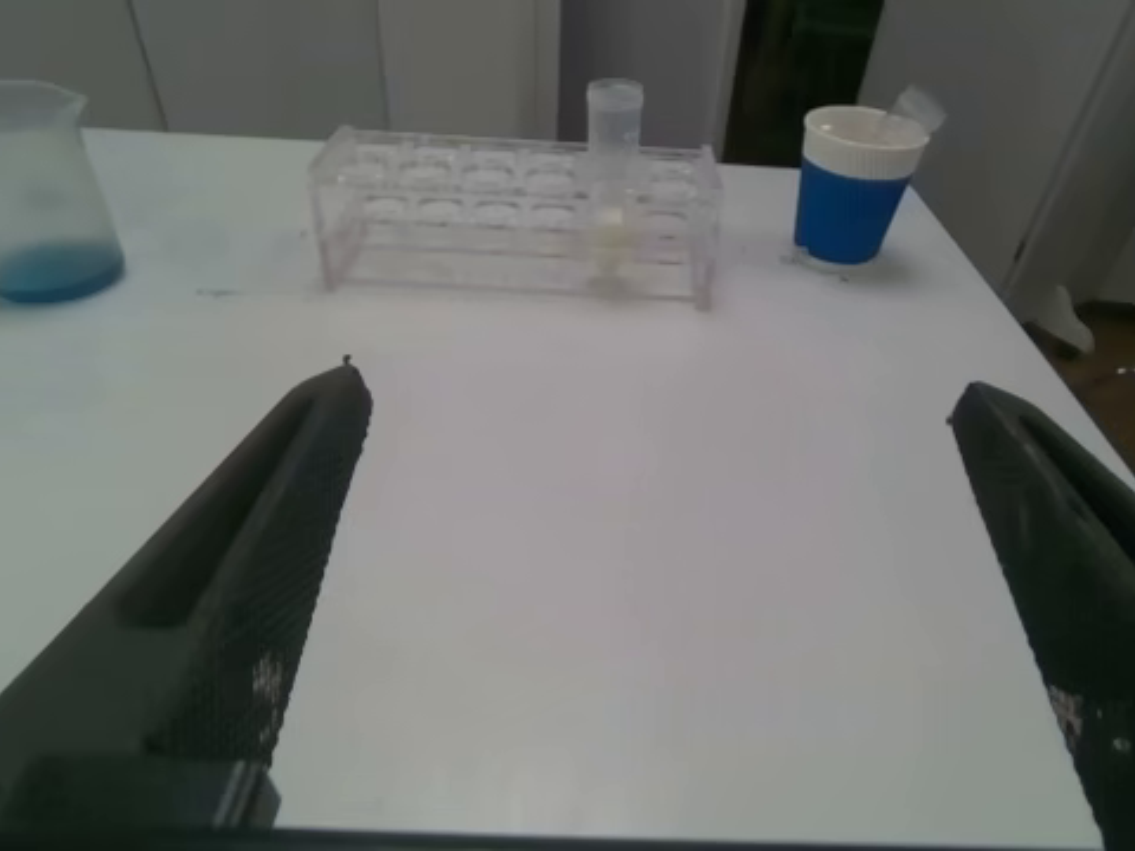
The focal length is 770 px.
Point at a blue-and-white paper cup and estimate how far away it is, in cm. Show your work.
Location: (864, 152)
Opposite edges: (854, 262), (868, 109)
Size in pixels = √((868 − 854)² + (262 − 109)²) = 154 px
Physical size ≈ 10.0 cm
Distance = focal length × physical size / size in pixels = 770 × 10.0 / 154 = 50.0 cm
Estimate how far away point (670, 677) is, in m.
0.281
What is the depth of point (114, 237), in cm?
46.3
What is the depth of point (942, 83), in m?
1.400
